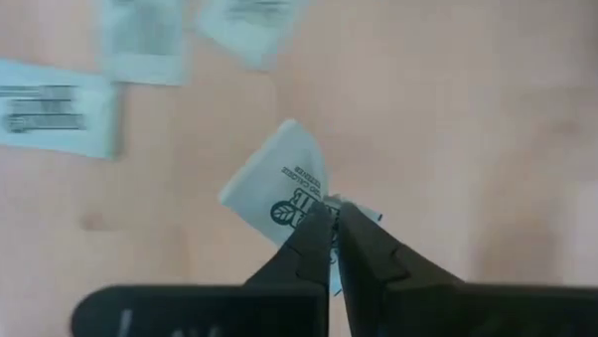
Please tell me the depth of the spot at (44, 145) as seen from the camera.
13.7 cm

How far apart are the spot at (338, 77) and the spot at (15, 39) in real space, point to point?
13.3 cm

Quick one: depth of the spot at (338, 77)?
14.0 cm

Quick one: depth of the spot at (164, 68)?
13.4 cm

What distance separates the spot at (15, 39) from the camera?
12.7 cm

The spot at (412, 192) is how far from the camera?
15.4 cm

